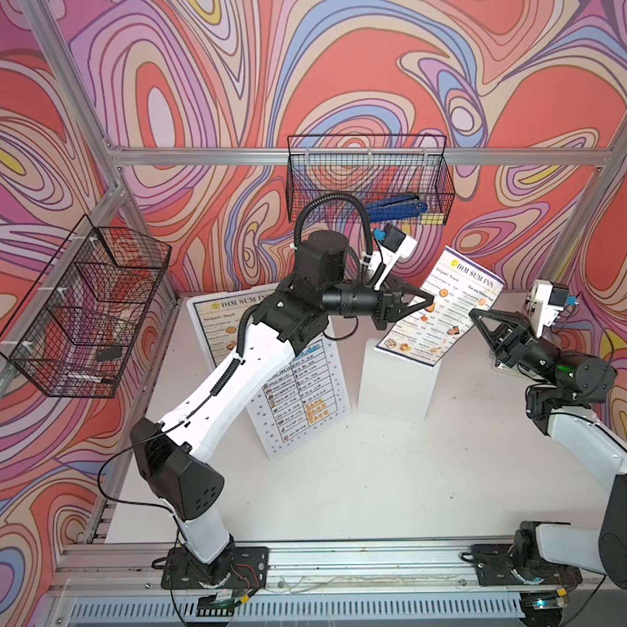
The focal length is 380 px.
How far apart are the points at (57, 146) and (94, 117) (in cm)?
11.9
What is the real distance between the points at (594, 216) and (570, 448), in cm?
70.9
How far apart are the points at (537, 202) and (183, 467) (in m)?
1.053
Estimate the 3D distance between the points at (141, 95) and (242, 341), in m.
0.688
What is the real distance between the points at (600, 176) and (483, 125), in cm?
32.9
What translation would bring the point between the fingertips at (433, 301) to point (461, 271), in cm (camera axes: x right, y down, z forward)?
4.4, -4.9, 0.0
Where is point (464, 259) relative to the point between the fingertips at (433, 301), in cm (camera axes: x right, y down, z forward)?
4.6, -6.6, -0.6
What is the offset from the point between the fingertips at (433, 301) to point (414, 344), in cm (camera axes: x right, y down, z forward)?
-2.0, 7.1, 5.9
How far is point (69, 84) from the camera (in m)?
0.770
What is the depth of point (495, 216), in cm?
105.7
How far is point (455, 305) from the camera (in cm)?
64.1
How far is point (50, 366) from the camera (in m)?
0.700
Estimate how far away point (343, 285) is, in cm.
57.2
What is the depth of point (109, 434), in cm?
95.2
